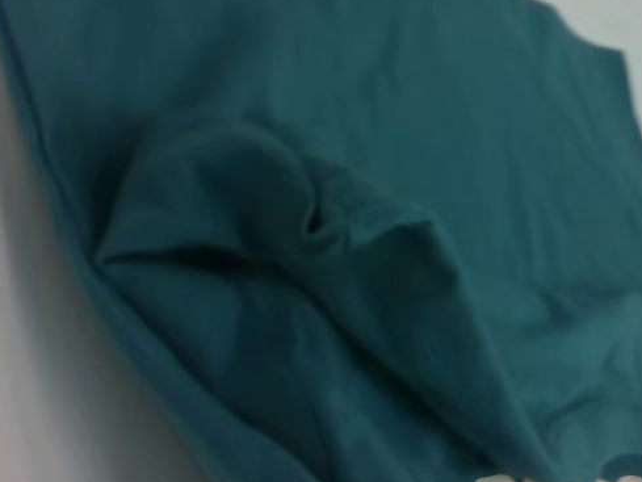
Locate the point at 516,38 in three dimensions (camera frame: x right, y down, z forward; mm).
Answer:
(128, -132, 532)

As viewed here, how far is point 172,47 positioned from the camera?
0.29m

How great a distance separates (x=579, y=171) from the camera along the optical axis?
20.39 inches

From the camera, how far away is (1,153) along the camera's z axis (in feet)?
0.72

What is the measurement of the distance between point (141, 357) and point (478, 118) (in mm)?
285

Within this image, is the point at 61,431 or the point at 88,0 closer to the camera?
the point at 61,431

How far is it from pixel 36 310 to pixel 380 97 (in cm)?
22.2

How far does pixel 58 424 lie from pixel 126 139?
0.318ft

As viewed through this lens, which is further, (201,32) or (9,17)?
(201,32)

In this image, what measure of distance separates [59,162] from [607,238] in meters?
0.37

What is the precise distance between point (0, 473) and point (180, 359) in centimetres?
6.5

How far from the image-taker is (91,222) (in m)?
0.23

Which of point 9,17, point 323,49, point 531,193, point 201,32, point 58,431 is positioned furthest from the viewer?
point 531,193

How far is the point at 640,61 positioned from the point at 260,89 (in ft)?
1.81

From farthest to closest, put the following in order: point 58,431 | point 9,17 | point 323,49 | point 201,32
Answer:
1. point 323,49
2. point 201,32
3. point 9,17
4. point 58,431

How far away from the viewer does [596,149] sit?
1.821ft

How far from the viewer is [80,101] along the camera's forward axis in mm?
251

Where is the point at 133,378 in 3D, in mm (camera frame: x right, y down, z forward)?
(-52, 38, 221)

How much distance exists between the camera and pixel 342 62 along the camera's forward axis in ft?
1.23

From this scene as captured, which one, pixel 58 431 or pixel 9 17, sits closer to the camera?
pixel 58 431

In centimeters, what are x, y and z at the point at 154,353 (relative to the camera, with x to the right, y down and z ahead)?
(-4.7, 3.2, 22.6)

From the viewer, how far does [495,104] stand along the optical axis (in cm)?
47.4

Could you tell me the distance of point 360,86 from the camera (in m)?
0.38
